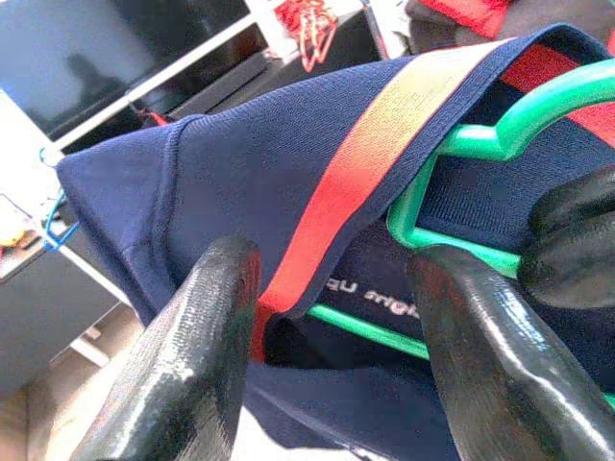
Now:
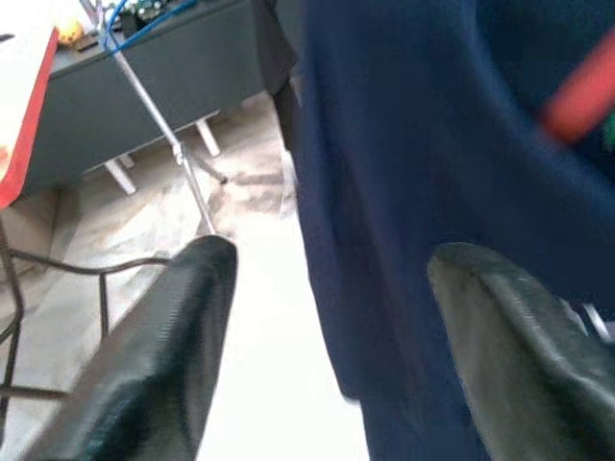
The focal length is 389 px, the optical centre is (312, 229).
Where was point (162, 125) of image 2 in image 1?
[117, 295]
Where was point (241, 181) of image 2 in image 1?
hidden
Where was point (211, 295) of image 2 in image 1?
on the gripper
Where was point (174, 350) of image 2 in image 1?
on the gripper
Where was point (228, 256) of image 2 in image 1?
on the gripper
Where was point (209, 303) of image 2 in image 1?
on the gripper
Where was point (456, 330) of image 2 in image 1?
on the gripper
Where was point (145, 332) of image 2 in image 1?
on the gripper
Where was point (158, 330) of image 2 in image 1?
on the gripper
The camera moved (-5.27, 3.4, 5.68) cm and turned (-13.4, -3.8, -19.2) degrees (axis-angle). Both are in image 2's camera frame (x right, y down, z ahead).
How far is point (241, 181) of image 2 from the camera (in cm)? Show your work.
In image 1: hidden, so can't triangulate
Depth ≈ 131.8 cm
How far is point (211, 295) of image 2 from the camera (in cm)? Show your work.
In image 1: it moves with the camera, so can't triangulate
Depth ≈ 7.4 cm
